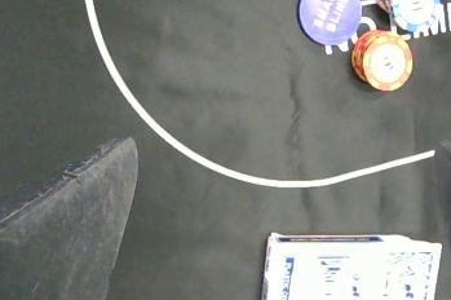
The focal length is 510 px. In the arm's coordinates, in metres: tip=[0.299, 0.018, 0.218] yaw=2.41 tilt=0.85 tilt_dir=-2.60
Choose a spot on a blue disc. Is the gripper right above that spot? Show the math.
Blue disc: at (330, 9)
Spot straight below the gripper: (191, 95)
Offset right in the image ≈ 0.097 m
Offset up in the image ≈ 0.061 m
Image right, in the arm's axes = (cos(yaw), sin(yaw)) = (cos(2.41), sin(2.41)) = (-0.744, 0.668)
Image up, in the arm's axes = (-sin(yaw), cos(yaw)) = (-0.668, -0.744)
Move = offset right × image right + offset up × image up = 0.097 × (-0.744, 0.668) + 0.061 × (-0.668, -0.744) = (-0.113, 0.019) m
Goal = tip + move = (0.299, 0.018) + (-0.113, 0.019) = (0.186, 0.037) m
Length of the move = √((-0.113)² + 0.019²) = 0.115 m
Lined up (within 0.02 m)? 0.115 ≥ 0.02, so no
